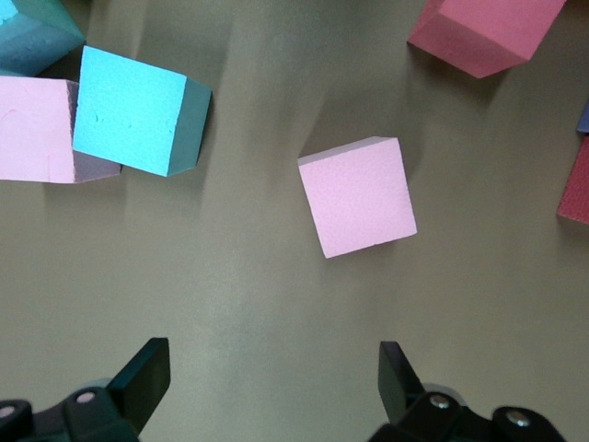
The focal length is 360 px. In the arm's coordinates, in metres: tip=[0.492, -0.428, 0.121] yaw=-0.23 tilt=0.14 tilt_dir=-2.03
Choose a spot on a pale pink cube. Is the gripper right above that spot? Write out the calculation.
Pale pink cube: pixel (38, 106)
Going straight down, the gripper lands at: (289, 266)
Offset right in the picture ~ -0.140 m
Offset up in the picture ~ 0.122 m
Picture right, in the arm's axes = (cos(yaw), sin(yaw)) = (cos(-0.23), sin(-0.23)) = (0.974, -0.228)
Picture up, in the arm's axes = (-sin(yaw), cos(yaw)) = (0.228, 0.974)
Move = offset right * picture right + offset up * picture up = -0.140 * (0.974, -0.228) + 0.122 * (0.228, 0.974) = (-0.109, 0.151) m
New position = tip + move = (0.492, -0.428) + (-0.109, 0.151) = (0.383, -0.277) m
Length of the move = sqrt((-0.109)**2 + 0.151**2) = 0.186 m
Lined up (within 0.02 m)? 0.186 >= 0.02, so no
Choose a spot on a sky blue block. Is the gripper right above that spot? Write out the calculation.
Sky blue block: pixel (142, 112)
Going straight down, the gripper lands at: (289, 266)
Offset right in the picture ~ -0.079 m
Offset up in the picture ~ 0.117 m
Picture right, in the arm's axes = (cos(yaw), sin(yaw)) = (cos(-0.23), sin(-0.23)) = (0.974, -0.228)
Picture up, in the arm's axes = (-sin(yaw), cos(yaw)) = (0.228, 0.974)
Move = offset right * picture right + offset up * picture up = -0.079 * (0.974, -0.228) + 0.117 * (0.228, 0.974) = (-0.050, 0.132) m
New position = tip + move = (0.492, -0.428) + (-0.050, 0.132) = (0.442, -0.296) m
Length of the move = sqrt((-0.050)**2 + 0.132**2) = 0.141 m
Lined up (within 0.02 m)? 0.141 >= 0.02, so no
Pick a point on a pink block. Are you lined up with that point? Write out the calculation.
Pink block: pixel (354, 183)
Going straight down, the gripper lands at: (289, 266)
Offset right in the picture ~ 0.045 m
Offset up in the picture ~ 0.073 m
Picture right, in the arm's axes = (cos(yaw), sin(yaw)) = (cos(-0.23), sin(-0.23)) = (0.974, -0.228)
Picture up, in the arm's axes = (-sin(yaw), cos(yaw)) = (0.228, 0.974)
Move = offset right * picture right + offset up * picture up = 0.045 * (0.974, -0.228) + 0.073 * (0.228, 0.974) = (0.060, 0.061) m
New position = tip + move = (0.492, -0.428) + (0.060, 0.061) = (0.552, -0.367) m
Length of the move = sqrt(0.060**2 + 0.061**2) = 0.086 m
Lined up (within 0.02 m)? 0.086 >= 0.02, so no
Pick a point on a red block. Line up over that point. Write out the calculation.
Red block: pixel (573, 207)
Going straight down, the gripper lands at: (289, 266)
Offset right in the picture ~ 0.212 m
Offset up in the picture ~ 0.048 m
Picture right, in the arm's axes = (cos(yaw), sin(yaw)) = (cos(-0.23), sin(-0.23)) = (0.974, -0.228)
Picture up, in the arm's axes = (-sin(yaw), cos(yaw)) = (0.228, 0.974)
Move = offset right * picture right + offset up * picture up = 0.212 * (0.974, -0.228) + 0.048 * (0.228, 0.974) = (0.217, -0.002) m
New position = tip + move = (0.492, -0.428) + (0.217, -0.002) = (0.709, -0.430) m
Length of the move = sqrt(0.217**2 + (-0.002)**2) = 0.217 m
Already lined up (within 0.02 m)? 0.217 >= 0.02, so no
